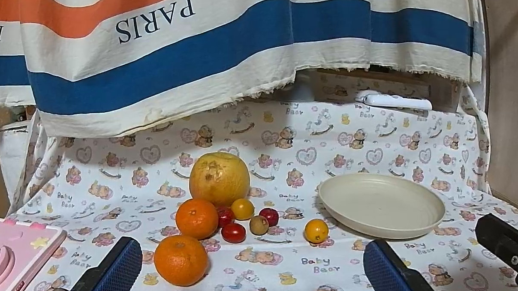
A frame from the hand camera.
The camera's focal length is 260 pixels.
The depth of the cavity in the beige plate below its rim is 2.2 cm.
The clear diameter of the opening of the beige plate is 18.5 cm.
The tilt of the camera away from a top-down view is 76°.
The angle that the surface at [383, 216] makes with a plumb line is 89°.
